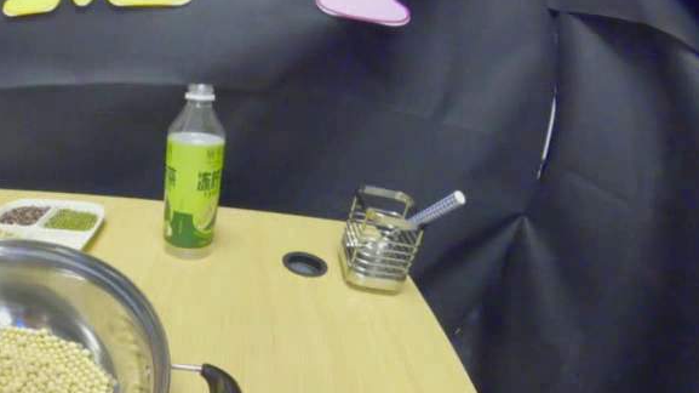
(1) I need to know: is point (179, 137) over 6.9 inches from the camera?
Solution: yes
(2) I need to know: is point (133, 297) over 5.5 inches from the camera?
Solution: yes
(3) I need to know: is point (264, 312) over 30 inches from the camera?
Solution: no
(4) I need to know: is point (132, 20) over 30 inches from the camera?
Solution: no
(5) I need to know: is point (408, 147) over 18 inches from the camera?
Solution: yes
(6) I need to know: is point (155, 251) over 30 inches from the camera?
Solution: no
